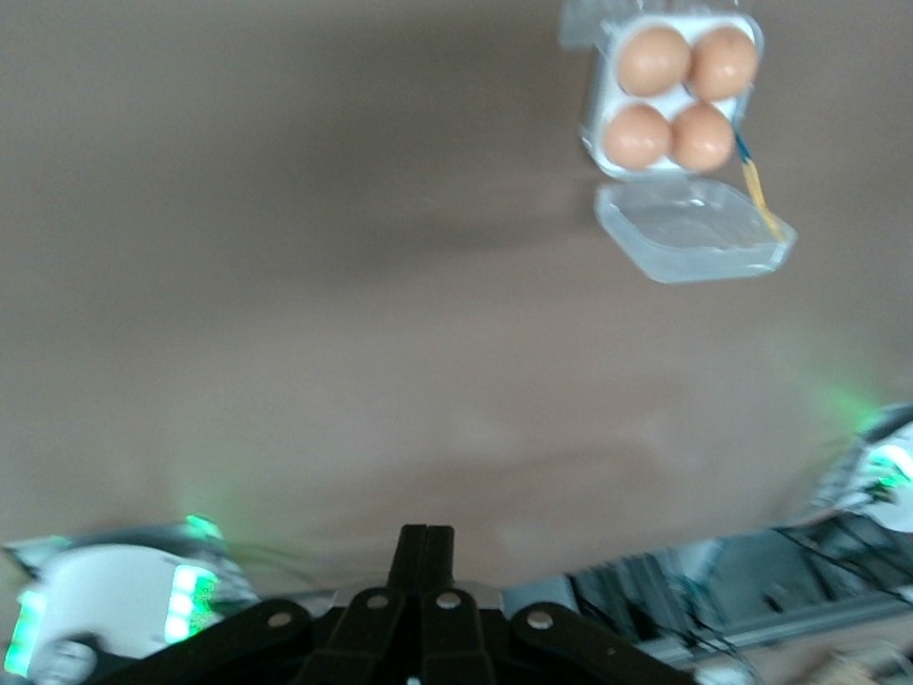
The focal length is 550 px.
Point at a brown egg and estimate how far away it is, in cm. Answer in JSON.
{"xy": [654, 60], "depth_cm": 32.9}
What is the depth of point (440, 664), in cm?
9.0
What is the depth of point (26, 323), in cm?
39.9
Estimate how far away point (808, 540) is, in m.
0.942
